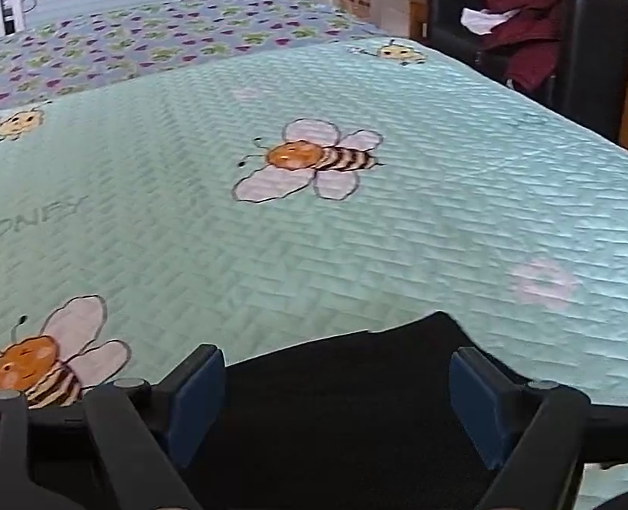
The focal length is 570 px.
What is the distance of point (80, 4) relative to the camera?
204.9 cm

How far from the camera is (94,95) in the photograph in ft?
2.534

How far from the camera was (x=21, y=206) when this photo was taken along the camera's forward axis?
494 mm

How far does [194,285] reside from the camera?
15.19 inches

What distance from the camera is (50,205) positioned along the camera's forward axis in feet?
1.624

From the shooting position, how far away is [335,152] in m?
0.550

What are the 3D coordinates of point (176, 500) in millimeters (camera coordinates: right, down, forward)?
(-17, 29, 63)

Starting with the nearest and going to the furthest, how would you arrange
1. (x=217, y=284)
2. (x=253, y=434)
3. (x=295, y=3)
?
1. (x=253, y=434)
2. (x=217, y=284)
3. (x=295, y=3)

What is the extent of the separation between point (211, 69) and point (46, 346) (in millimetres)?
594

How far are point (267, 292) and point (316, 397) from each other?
11.1cm

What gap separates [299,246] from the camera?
1.365ft

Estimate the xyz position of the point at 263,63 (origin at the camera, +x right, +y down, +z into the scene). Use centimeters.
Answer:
(-7.8, -28.5, 82.4)

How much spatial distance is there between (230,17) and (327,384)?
106.8 cm

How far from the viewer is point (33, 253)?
1.401ft

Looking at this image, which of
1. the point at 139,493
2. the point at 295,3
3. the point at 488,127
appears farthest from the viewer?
the point at 295,3

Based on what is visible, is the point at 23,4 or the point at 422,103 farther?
the point at 23,4

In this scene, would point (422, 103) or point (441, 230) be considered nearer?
point (441, 230)

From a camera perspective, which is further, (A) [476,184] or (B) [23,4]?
(B) [23,4]

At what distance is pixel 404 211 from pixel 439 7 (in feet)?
4.435

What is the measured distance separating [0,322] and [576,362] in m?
0.371

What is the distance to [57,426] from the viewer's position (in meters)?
0.083

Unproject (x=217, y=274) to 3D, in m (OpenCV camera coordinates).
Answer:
(-0.067, 0.014, 0.394)

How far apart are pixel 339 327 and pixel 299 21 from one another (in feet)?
2.930
